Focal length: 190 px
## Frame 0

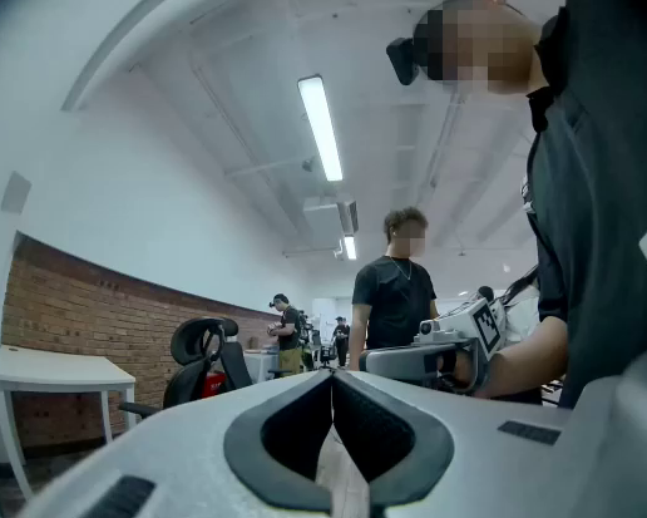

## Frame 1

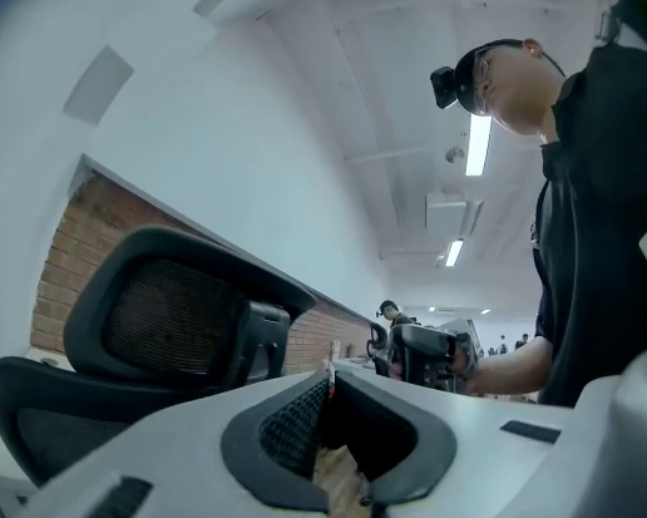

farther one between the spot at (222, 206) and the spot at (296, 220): the spot at (296, 220)
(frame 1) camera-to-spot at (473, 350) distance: 0.20 m
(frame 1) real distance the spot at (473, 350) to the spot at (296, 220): 1.39 m
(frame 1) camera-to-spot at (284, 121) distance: 1.28 m
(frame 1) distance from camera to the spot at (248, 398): 0.07 m
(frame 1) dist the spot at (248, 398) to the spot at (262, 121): 1.47 m
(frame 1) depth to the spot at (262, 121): 1.10 m
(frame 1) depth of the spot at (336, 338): 2.27 m
